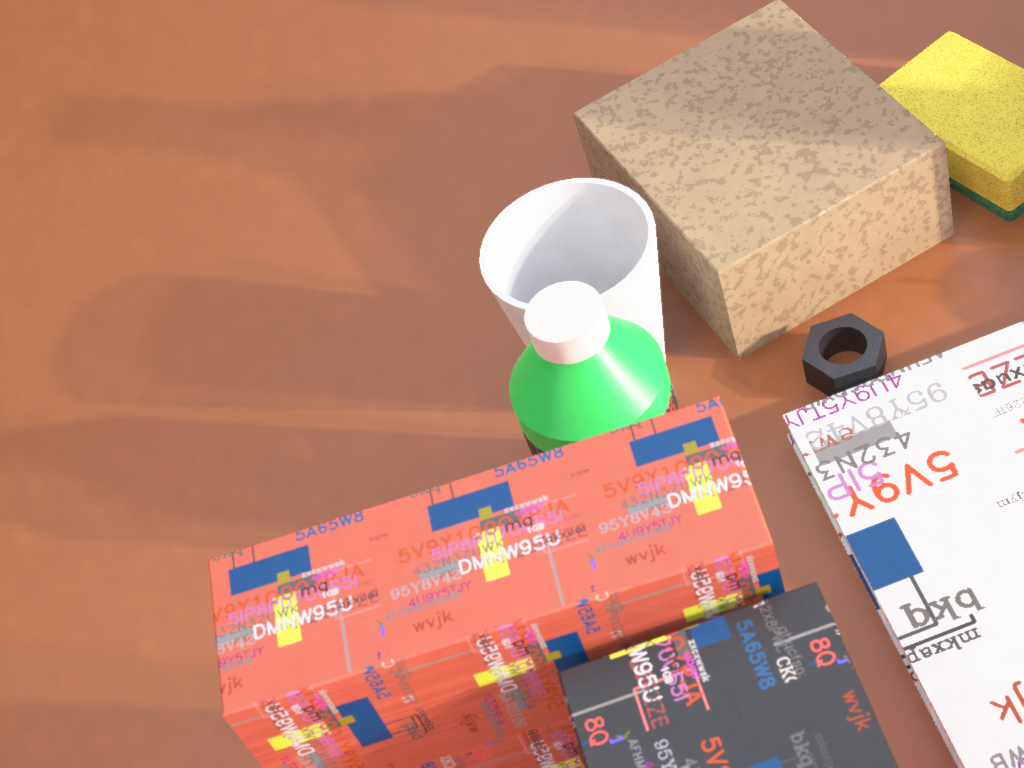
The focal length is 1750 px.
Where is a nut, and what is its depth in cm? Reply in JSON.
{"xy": [839, 341], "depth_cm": 76.9}
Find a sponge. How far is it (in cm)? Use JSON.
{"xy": [970, 117], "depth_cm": 80.3}
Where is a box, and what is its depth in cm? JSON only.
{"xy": [771, 174], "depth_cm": 77.0}
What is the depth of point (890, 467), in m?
0.712
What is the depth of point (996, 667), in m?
0.646
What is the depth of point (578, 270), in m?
0.793
